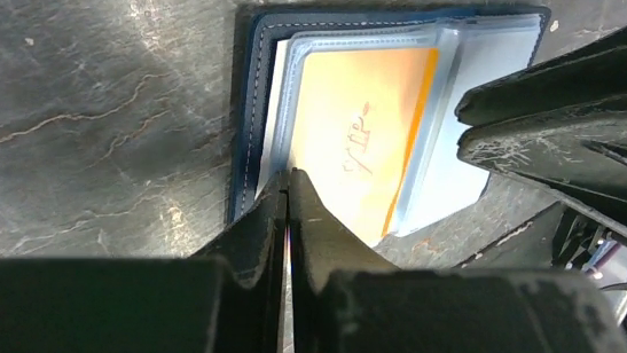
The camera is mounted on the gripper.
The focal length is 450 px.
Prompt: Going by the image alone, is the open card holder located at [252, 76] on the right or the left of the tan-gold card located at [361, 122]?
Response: left

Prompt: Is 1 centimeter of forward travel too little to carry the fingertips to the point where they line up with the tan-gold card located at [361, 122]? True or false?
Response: true

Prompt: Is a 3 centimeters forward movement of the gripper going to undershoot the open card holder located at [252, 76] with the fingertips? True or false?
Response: false

